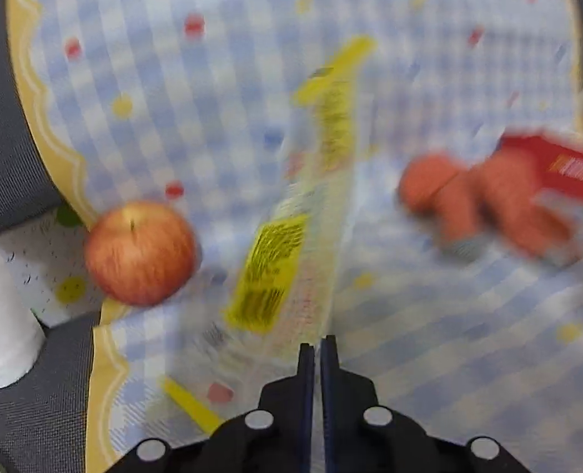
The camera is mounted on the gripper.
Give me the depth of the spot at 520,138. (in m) 0.289 m
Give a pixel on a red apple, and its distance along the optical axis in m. 141,254, 0.204 m
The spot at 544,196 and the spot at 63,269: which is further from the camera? The spot at 63,269
